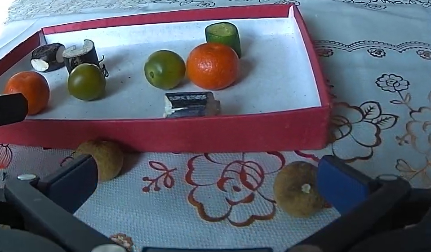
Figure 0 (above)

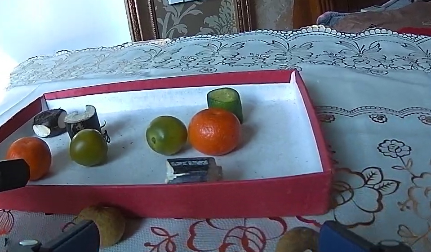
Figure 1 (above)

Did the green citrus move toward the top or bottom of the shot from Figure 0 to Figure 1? bottom
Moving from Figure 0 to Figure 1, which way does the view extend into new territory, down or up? up
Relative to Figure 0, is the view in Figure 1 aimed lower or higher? higher
